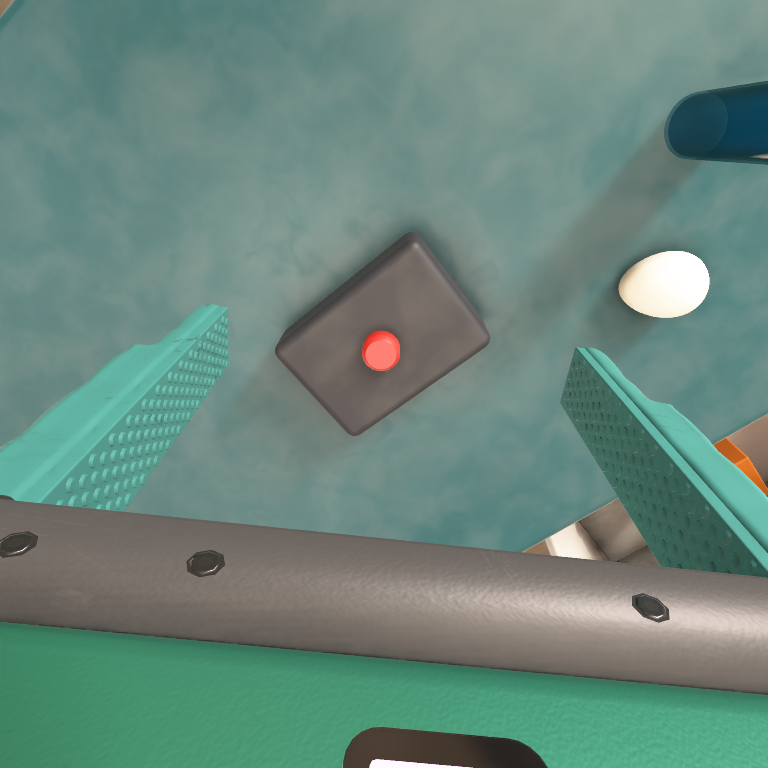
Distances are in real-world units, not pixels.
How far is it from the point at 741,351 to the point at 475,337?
23.8 cm

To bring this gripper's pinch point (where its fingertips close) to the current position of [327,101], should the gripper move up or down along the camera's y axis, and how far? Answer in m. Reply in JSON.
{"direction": "up", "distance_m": 0.191}

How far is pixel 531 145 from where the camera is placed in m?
0.399

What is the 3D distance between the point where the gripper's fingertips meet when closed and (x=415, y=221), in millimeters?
244

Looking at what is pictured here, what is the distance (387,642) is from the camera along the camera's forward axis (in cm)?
6.3

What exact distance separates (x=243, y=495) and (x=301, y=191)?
0.945ft

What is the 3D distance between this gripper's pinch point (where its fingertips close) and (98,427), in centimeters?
11.5

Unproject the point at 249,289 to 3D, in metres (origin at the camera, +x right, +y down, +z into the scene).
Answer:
(-0.110, -0.077, 0.447)

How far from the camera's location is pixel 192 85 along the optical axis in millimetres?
387

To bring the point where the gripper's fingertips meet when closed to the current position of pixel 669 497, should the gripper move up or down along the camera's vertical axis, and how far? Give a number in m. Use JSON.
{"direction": "down", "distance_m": 0.038}

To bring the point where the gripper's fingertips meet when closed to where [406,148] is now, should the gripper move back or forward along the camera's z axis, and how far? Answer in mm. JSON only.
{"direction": "forward", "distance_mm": 193}

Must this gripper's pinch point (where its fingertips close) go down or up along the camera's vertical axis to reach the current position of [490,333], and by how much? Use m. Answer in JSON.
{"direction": "up", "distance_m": 0.032}

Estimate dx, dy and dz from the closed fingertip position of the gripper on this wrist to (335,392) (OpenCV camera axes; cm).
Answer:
(-4.4, 1.7, 22.0)

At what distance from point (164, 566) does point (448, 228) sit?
0.390 m

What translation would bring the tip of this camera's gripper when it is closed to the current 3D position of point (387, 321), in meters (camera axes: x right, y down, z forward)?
(-0.003, -0.036, 0.195)

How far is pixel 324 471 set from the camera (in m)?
0.517

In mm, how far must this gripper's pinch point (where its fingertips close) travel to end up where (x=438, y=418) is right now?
290

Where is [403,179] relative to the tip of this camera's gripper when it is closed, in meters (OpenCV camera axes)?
(0.009, -0.143, 0.202)

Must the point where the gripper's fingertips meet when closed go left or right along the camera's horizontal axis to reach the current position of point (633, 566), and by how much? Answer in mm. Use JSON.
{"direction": "right", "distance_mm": 30}

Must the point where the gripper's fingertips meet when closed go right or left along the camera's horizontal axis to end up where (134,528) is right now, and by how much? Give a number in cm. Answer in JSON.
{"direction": "left", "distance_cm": 4.0}
